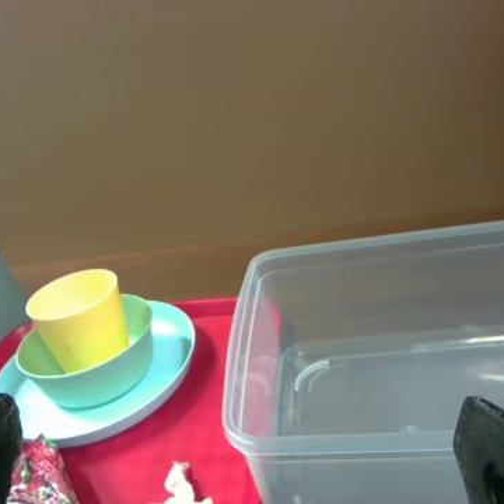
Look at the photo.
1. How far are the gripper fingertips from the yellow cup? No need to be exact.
around 29 cm
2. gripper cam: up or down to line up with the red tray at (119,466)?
down
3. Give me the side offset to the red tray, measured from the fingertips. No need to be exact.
left: 8 cm
